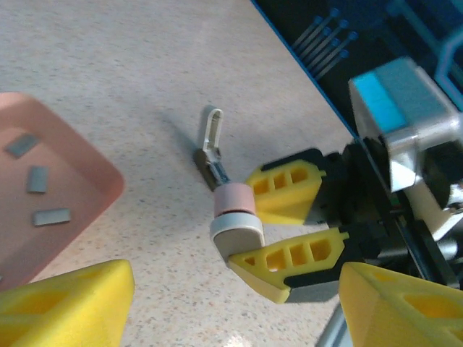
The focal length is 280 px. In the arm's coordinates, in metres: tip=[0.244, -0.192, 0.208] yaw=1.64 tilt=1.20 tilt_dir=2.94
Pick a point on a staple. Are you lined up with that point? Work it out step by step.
Staple: at (47, 217)
Spot straight below the gripper: (99, 335)
Error right in the picture ≈ -0.067 m
Error up in the picture ≈ 0.083 m
Picture right, in the arm's axes = (cos(yaw), sin(yaw)) = (cos(1.64), sin(1.64)) = (-0.069, 0.998)
Picture up, in the arm's axes = (-sin(yaw), cos(yaw)) = (-0.998, -0.069)
Move = error right × picture right + error up × picture up = -0.067 × (-0.069, 0.998) + 0.083 × (-0.998, -0.069) = (-0.078, -0.073) m
Target = tip + move = (0.244, -0.192) + (-0.078, -0.073) = (0.166, -0.265) m
Length of the move = √((-0.078)² + (-0.073)²) = 0.107 m
Lined up (within 0.02 m)? 0.107 ≥ 0.02, so no
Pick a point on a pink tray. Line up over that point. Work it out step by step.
Pink tray: at (85, 183)
Spot straight below the gripper: (99, 335)
Error right in the picture ≈ -0.049 m
Error up in the picture ≈ 0.127 m
Picture right, in the arm's axes = (cos(yaw), sin(yaw)) = (cos(1.64), sin(1.64)) = (-0.069, 0.998)
Picture up, in the arm's axes = (-sin(yaw), cos(yaw)) = (-0.998, -0.069)
Move = error right × picture right + error up × picture up = -0.049 × (-0.069, 0.998) + 0.127 × (-0.998, -0.069) = (-0.123, -0.058) m
Target = tip + move = (0.244, -0.192) + (-0.123, -0.058) = (0.121, -0.250) m
Length of the move = √((-0.123)² + (-0.058)²) = 0.136 m
Already lined up (within 0.02 m)? 0.136 ≥ 0.02, so no
